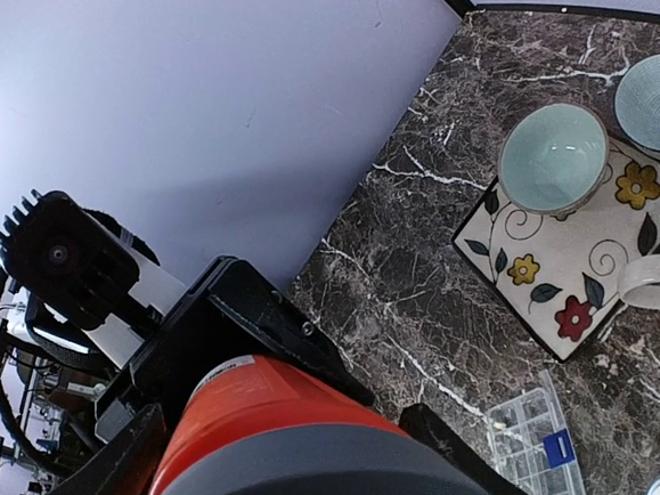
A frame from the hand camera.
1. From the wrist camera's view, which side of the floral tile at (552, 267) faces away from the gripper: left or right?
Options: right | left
right
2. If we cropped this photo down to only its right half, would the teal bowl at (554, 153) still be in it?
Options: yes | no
yes
